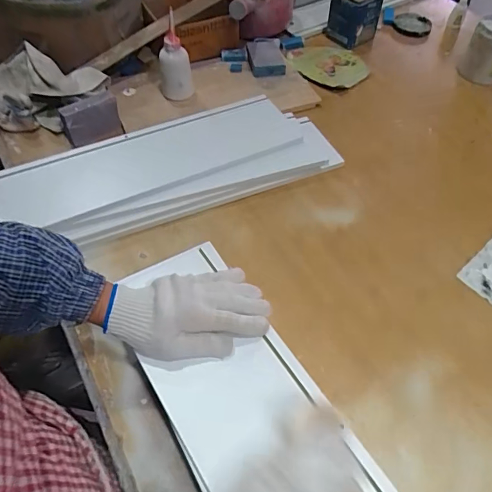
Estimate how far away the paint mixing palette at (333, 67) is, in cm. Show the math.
Endpoints: (291, 63), (368, 69)
Real size ≈ 18.1 cm
Size in pixels = √((368 − 291)² + (69 − 63)²) = 77 px
Focal length ≈ 420 px
Depth = focal length × real size ÷ size in pixels = 420 × 18.1 ÷ 77 = 98.7 cm
